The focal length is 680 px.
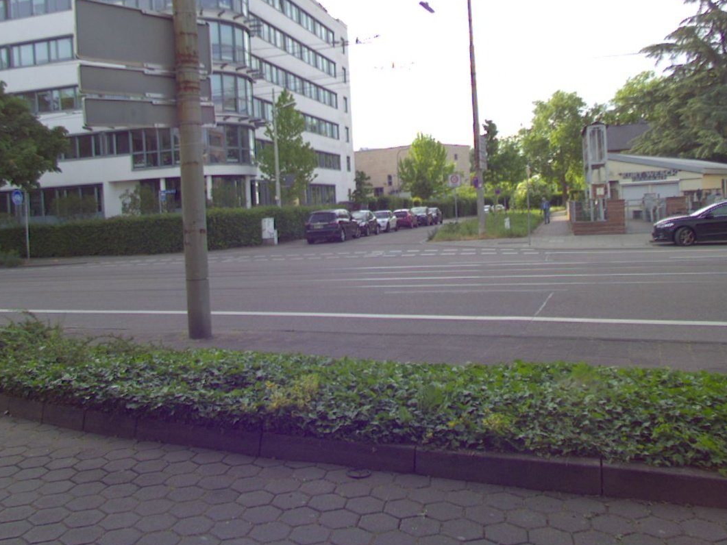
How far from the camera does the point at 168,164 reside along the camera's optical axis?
43153 mm

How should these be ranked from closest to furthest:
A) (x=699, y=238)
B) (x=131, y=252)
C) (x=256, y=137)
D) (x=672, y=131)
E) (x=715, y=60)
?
(x=699, y=238) < (x=131, y=252) < (x=256, y=137) < (x=715, y=60) < (x=672, y=131)

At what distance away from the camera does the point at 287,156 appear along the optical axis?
134 feet

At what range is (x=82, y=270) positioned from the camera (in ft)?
86.6

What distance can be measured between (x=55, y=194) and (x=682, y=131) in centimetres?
6249

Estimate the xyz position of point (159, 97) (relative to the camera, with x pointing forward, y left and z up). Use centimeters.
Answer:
(898, 275, 230)

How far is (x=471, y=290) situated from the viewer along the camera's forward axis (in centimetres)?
1386

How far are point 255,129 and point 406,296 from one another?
3369cm

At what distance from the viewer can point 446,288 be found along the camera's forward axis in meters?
14.4

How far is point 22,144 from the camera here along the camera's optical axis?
31.0 m

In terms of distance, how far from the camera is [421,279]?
54.0ft

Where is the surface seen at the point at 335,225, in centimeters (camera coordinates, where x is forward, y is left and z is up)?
(3361, 140, 227)

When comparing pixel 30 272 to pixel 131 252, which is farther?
pixel 131 252

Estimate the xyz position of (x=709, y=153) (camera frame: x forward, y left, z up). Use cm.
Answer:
(6545, -3271, 1103)

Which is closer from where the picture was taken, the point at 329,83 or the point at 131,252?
the point at 131,252

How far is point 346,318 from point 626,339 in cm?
441

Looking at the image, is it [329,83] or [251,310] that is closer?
[251,310]

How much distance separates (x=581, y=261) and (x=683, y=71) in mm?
68568

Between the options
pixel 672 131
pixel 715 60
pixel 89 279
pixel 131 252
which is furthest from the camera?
pixel 672 131

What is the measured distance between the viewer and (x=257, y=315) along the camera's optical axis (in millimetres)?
12081

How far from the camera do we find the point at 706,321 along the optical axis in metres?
9.55

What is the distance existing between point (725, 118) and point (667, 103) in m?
12.4

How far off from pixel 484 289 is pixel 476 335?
4.61 meters
